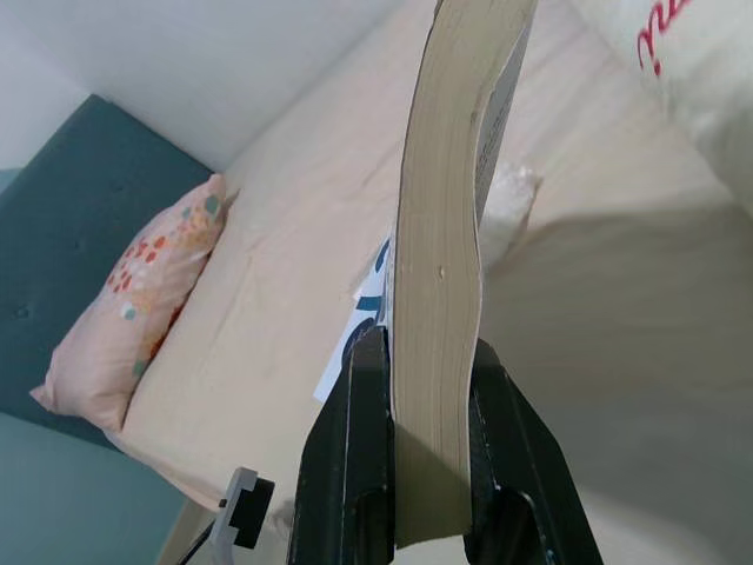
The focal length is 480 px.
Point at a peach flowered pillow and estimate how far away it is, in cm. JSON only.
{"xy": [131, 294], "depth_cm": 114.1}
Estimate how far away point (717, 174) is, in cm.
21.0
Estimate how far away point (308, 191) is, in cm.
82.9
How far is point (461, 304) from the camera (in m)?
0.074
